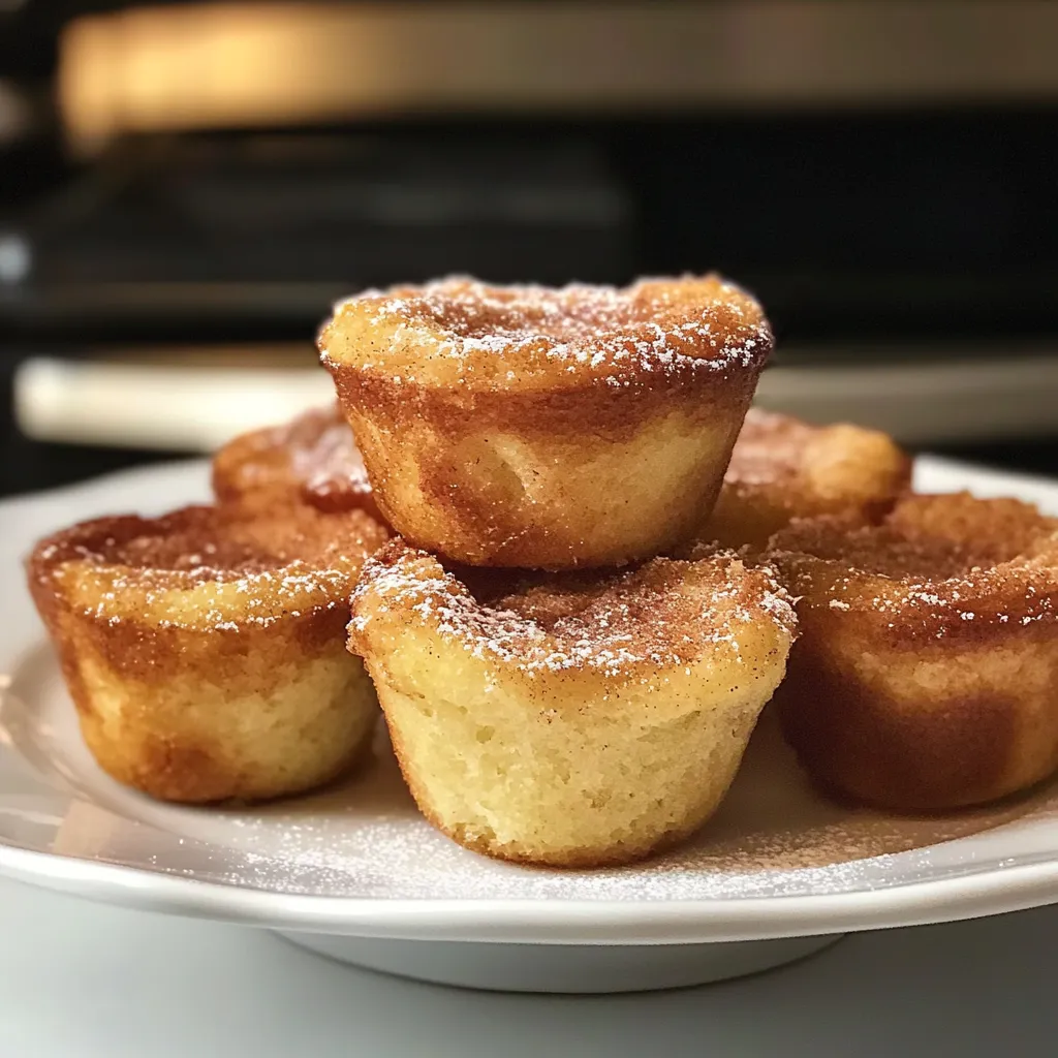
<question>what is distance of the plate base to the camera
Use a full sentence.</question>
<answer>The distance from the camera to the plate base comes out to 11.7 in.</answer>
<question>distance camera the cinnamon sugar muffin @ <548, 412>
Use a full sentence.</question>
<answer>The cinnamon sugar muffin @ <548, 412> appears at a camera distance of 12.2 in.</answer>
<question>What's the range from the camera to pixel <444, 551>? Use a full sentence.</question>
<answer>The depth of pixel <444, 551> is 12.8 in.</answer>
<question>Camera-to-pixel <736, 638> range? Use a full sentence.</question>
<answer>The photo places pixel <736, 638> at a depth of 11.9 in.</answer>
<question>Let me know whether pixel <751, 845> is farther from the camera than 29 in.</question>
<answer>No.</answer>
